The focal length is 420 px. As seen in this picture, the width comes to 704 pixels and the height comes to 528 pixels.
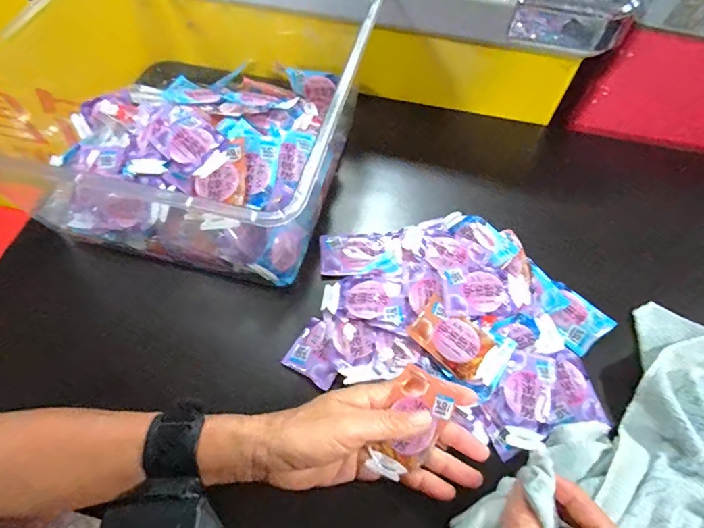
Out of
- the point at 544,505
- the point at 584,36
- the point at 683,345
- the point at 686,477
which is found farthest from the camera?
the point at 584,36

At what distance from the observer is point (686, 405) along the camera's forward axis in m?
0.332

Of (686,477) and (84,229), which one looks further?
(84,229)

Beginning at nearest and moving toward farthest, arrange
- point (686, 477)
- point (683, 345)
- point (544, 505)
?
point (544, 505) < point (686, 477) < point (683, 345)

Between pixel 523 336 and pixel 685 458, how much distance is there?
0.139m

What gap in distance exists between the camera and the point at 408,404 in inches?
12.03

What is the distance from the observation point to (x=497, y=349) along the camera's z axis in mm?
358

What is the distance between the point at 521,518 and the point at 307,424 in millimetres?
144

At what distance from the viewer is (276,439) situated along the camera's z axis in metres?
0.279

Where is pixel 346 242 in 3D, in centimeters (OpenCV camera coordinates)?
(-0.6, -2.1, 42.1)

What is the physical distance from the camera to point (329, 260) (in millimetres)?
411

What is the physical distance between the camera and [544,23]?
407 mm

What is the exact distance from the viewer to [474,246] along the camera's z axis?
40.1 cm

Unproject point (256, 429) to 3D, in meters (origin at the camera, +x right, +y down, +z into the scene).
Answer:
(-0.064, 0.111, 0.283)

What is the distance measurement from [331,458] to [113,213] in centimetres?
27.6

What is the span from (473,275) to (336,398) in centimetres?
17.2

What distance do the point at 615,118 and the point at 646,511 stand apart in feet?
1.463

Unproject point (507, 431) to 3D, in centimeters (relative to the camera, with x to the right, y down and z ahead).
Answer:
(12.2, 13.2, 33.2)

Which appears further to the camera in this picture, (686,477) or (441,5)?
(441,5)

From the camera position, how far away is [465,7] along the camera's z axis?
0.416m

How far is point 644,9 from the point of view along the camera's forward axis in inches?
16.68

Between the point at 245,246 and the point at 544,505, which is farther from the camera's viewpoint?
the point at 245,246

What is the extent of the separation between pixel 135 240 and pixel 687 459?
49.0cm
